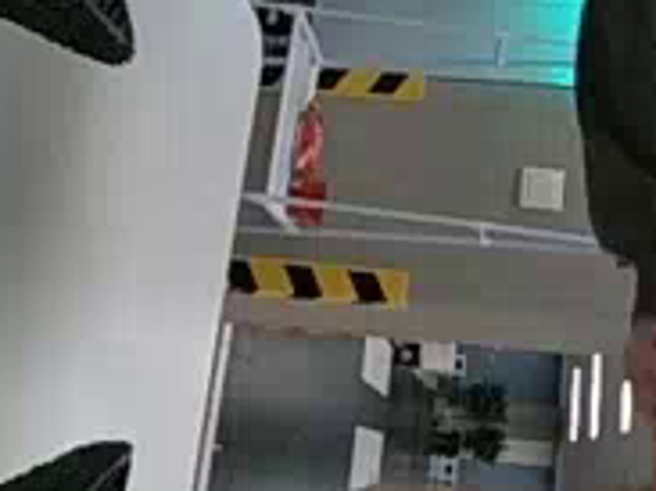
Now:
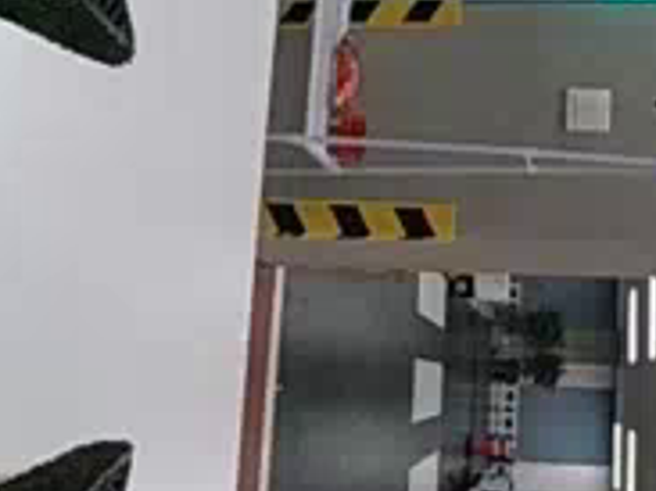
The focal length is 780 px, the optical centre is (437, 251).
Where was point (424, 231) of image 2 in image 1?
[376, 295]
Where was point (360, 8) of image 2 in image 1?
[327, 77]
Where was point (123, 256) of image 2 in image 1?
[106, 296]
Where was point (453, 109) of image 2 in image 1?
[412, 179]
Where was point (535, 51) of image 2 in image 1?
[494, 130]
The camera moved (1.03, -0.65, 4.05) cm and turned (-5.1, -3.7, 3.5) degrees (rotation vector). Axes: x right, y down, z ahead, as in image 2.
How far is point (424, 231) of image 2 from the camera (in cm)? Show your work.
Same point in image 1: (376, 295)
Lens distortion: small
Corrected for the turn = (376, 295) rotated by (5.1, 3.7, -3.5) degrees = (427, 228)
Disparity in x = 427 − 424 = 3 px, too small to triangulate
Estimated depth ≈ 221.7 cm
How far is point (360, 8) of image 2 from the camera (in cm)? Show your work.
Same point in image 1: (327, 77)
Lens distortion: small
Corrected for the turn = (327, 77) rotated by (5.1, 3.7, -3.5) degrees = (363, 10)
Disparity in x = 363 − 360 = 3 px, too small to triangulate
Estimated depth ≈ 234.7 cm
